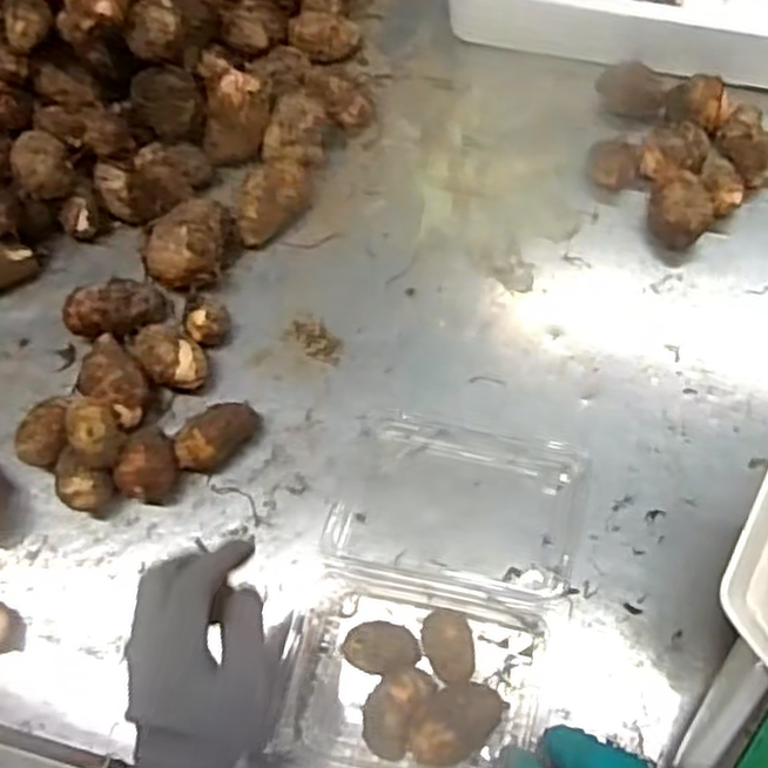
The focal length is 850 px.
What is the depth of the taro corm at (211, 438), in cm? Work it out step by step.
Opposite edges: (179, 468), (250, 405)
Physical span ≈ 7.0 cm
Span in the image = sqrt((250 - 179)^2 + (468 - 405)^2) = 95 px
Depth = focal length * physical span / span in the image = 850 * 7.0 / 95 = 62.6 cm
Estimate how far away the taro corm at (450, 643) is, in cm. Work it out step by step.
Opposite edges: (447, 609), (447, 685)
Physical span ≈ 5.1 cm
Span in the image = 685 - 609 = 76 px
Depth = focal length * physical span / span in the image = 850 * 5.1 / 76 = 57.0 cm
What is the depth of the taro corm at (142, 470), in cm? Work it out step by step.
Opposite edges: (147, 426), (147, 504)
Physical span ≈ 5.7 cm
Span in the image = 504 - 426 = 78 px
Depth = focal length * physical span / span in the image = 850 * 5.7 / 78 = 62.1 cm
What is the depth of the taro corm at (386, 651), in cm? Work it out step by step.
Opposite edges: (341, 648), (420, 648)
Physical span ≈ 5.4 cm
Span in the image = 420 - 341 = 79 px
Depth = focal length * physical span / span in the image = 850 * 5.4 / 79 = 58.1 cm
